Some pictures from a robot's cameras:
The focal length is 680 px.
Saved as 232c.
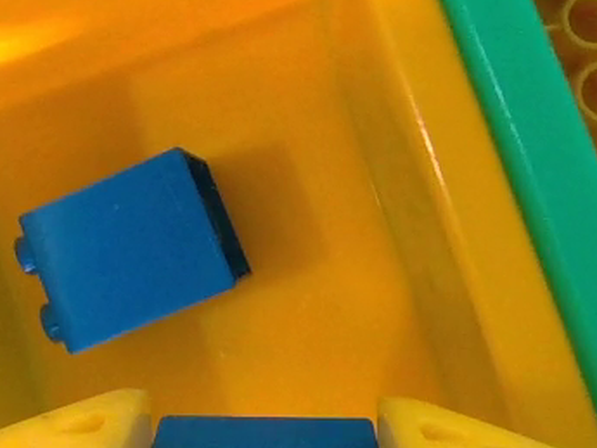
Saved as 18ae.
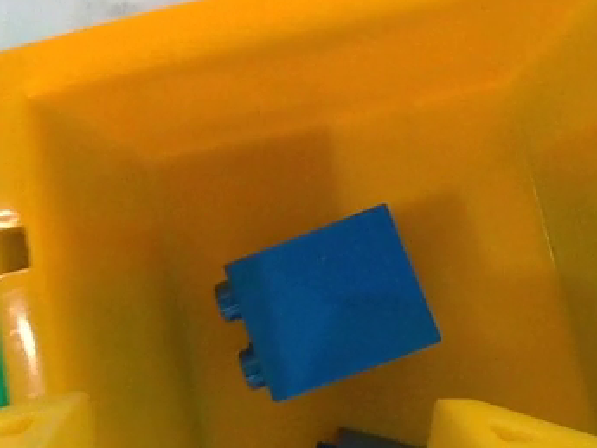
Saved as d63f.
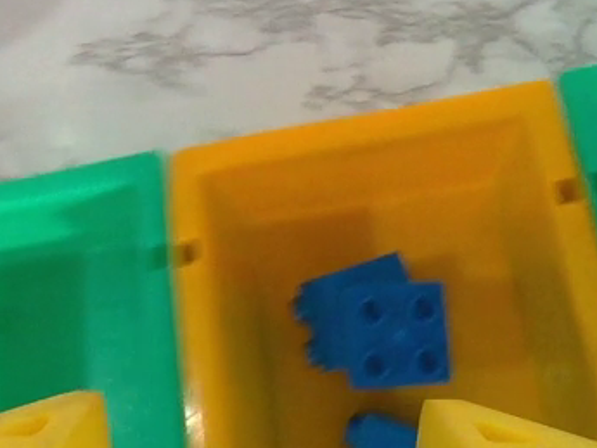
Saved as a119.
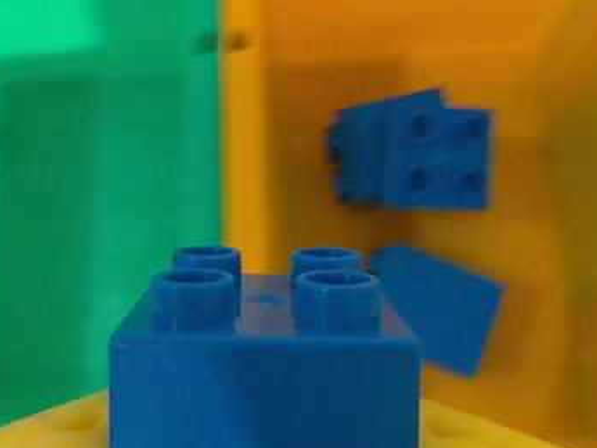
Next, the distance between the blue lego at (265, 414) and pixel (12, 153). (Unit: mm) around 237 millimetres
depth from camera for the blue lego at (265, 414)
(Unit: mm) around 69 millimetres
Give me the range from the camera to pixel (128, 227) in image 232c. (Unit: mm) around 142 millimetres
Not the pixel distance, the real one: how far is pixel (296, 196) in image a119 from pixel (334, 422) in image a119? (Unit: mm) around 192 millimetres
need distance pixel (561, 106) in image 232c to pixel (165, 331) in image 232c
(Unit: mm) around 114 millimetres
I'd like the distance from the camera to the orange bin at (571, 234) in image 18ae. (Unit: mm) around 164 millimetres
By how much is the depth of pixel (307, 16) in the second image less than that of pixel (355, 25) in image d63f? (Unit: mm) 188 millimetres
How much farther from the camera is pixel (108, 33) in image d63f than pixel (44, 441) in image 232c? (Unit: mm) 241 millimetres
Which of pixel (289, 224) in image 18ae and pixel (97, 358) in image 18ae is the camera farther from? pixel (289, 224) in image 18ae
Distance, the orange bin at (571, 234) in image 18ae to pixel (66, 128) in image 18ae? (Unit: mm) around 117 millimetres
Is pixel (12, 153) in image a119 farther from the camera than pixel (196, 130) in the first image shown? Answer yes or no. yes
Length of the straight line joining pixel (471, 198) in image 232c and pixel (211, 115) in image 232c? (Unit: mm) around 93 millimetres
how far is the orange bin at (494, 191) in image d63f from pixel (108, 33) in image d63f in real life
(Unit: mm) around 191 millimetres
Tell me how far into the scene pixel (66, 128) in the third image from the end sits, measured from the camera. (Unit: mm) around 119 millimetres
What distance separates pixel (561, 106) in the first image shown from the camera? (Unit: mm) around 93 millimetres
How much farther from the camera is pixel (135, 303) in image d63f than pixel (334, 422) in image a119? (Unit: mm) 217 millimetres
